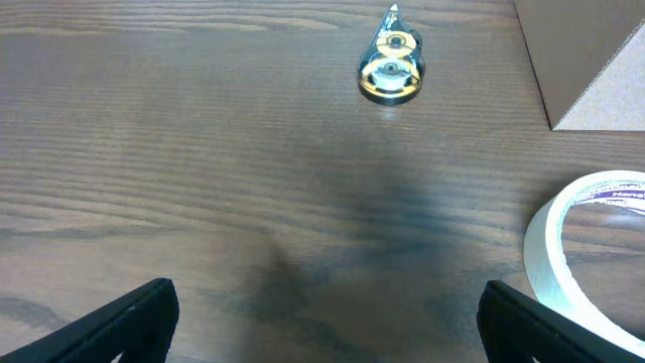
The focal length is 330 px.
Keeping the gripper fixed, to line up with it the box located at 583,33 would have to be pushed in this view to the left.
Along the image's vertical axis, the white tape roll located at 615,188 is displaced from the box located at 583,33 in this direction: down.
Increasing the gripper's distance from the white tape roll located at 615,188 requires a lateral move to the left.
